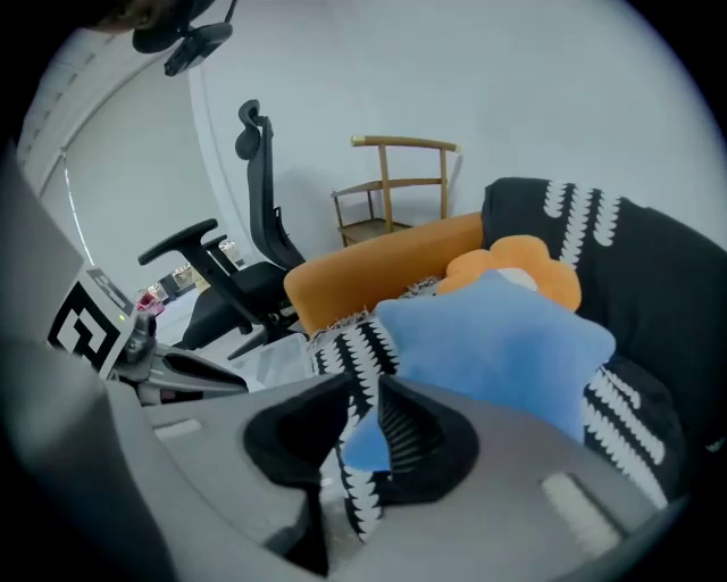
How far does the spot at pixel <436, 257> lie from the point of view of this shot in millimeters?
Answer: 416 mm
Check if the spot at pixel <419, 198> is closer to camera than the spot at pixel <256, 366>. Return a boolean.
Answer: false
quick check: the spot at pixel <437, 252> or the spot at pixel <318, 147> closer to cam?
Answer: the spot at pixel <437, 252>
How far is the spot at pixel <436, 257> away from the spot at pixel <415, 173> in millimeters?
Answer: 578 mm
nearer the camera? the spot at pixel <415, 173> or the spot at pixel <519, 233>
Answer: the spot at pixel <519, 233>
